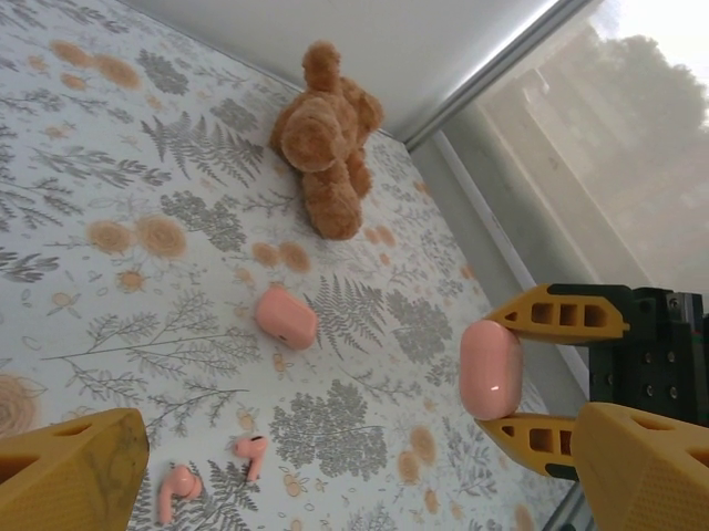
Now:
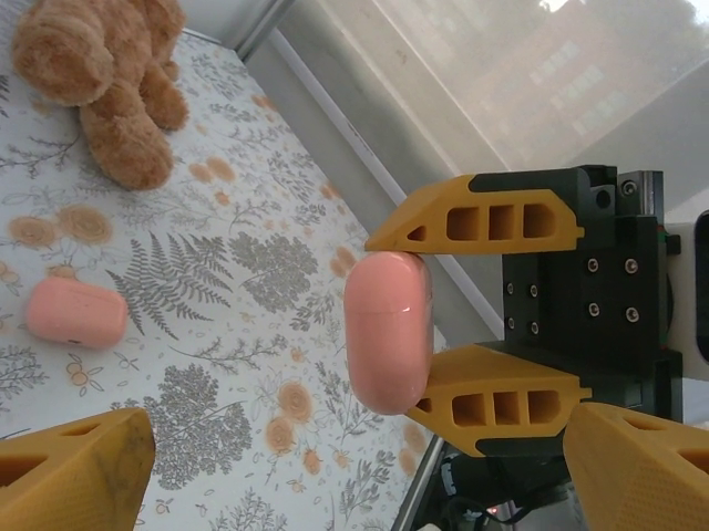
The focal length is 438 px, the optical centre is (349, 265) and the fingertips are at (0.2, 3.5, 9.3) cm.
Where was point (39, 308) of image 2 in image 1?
[266, 306]
